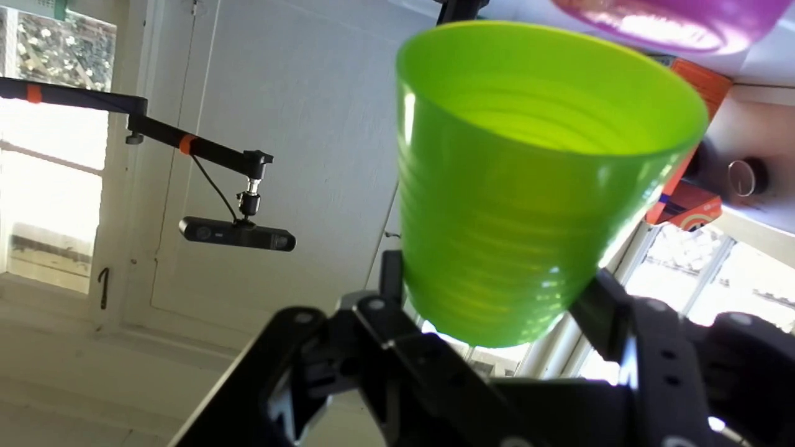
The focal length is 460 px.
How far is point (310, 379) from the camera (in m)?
0.111
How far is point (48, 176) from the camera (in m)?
1.414
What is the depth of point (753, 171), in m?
0.599
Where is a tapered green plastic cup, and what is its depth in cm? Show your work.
Position in the image: (550, 125)
Opposite edges: (551, 28), (555, 321)
Apparent size = sqrt((555 - 551)**2 + (321 - 28)**2) = 293 px
Physical size ~ 8.9 cm
Depth = focal length * physical size / apparent size = 460 * 8.9 / 293 = 14.0 cm
